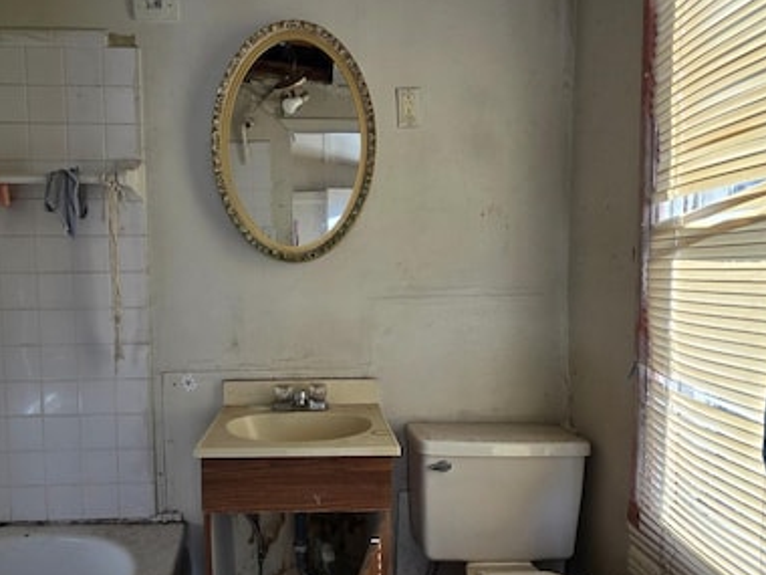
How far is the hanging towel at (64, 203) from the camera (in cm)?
157.9
